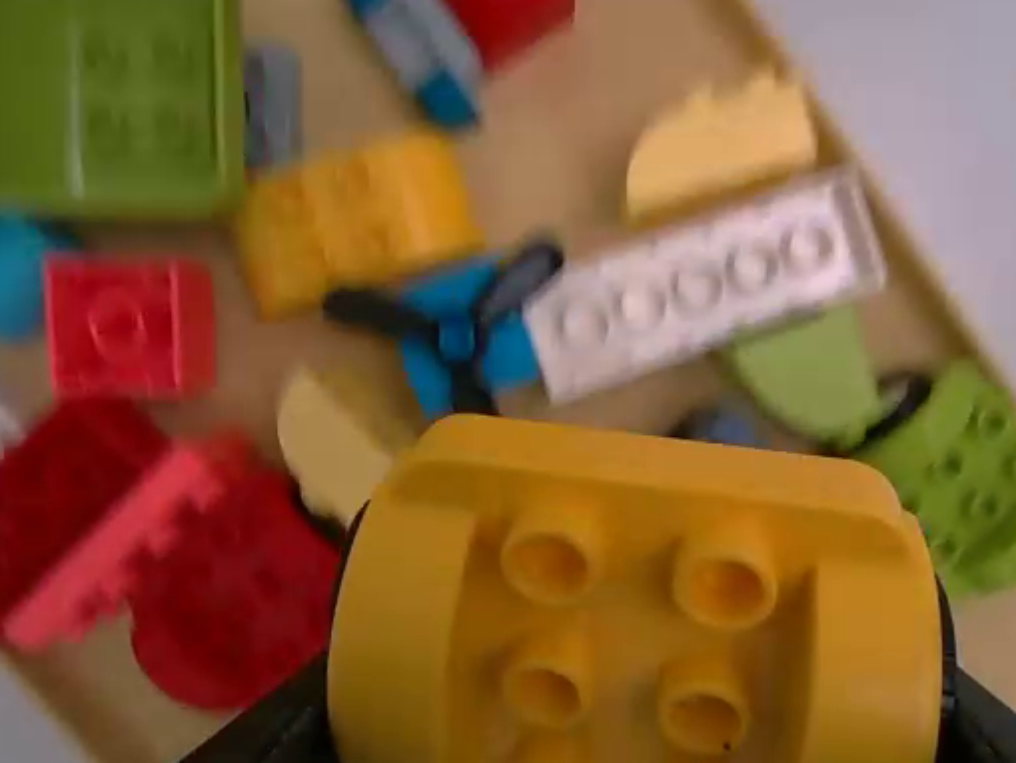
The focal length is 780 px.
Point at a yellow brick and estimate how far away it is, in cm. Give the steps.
Position in the image: (364, 220)
Edges: (240, 256), (464, 182)
Size in the image = √((464 - 240)² + (256 - 182)²) = 236 px
Physical size ≈ 6.0 cm
Depth = focal length · physical size / size in the image = 780 · 6.0 / 236 = 19.8 cm
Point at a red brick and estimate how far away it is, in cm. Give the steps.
Position in the image: (124, 324)
Edges: (129, 258), (129, 396)
Size in the image = 396 - 258 = 138 px
Physical size ≈ 3.4 cm
Depth = focal length · physical size / size in the image = 780 · 3.4 / 138 = 19.2 cm
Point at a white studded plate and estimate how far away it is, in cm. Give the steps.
Position in the image: (703, 282)
Edges: (662, 229), (705, 352)
Size in the image = √((705 - 662)² + (352 - 229)²) = 130 px
Physical size ≈ 3.4 cm
Depth = focal length · physical size / size in the image = 780 · 3.4 / 130 = 20.4 cm
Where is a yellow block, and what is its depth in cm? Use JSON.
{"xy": [623, 610], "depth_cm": 7.2}
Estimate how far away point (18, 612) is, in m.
0.191
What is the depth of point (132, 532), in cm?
19.1
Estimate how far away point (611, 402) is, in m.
0.222
